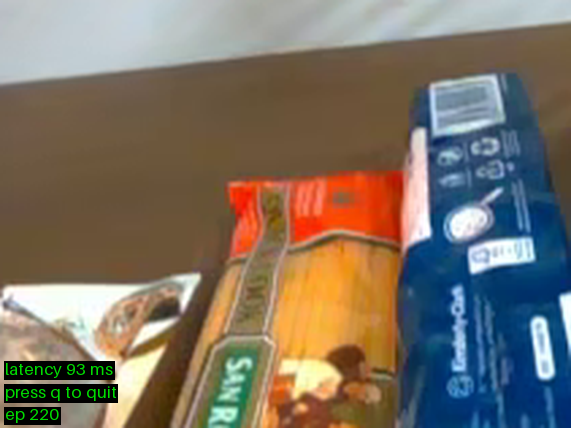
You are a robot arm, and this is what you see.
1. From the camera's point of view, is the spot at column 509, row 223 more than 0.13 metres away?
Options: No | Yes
Yes
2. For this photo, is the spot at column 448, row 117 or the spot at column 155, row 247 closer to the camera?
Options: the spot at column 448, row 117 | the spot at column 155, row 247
the spot at column 448, row 117
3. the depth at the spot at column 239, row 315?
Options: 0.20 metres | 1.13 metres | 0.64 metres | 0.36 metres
0.36 metres
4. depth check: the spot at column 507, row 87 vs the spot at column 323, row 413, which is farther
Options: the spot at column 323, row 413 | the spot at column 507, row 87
the spot at column 507, row 87
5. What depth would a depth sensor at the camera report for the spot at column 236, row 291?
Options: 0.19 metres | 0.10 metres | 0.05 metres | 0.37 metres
0.37 metres
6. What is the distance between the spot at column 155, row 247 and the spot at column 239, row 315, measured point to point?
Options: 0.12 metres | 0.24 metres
0.12 metres
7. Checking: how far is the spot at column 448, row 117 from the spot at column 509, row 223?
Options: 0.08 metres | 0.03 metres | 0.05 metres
0.08 metres
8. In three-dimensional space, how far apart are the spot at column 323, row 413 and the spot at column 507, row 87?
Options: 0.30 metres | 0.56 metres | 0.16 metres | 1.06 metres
0.16 metres
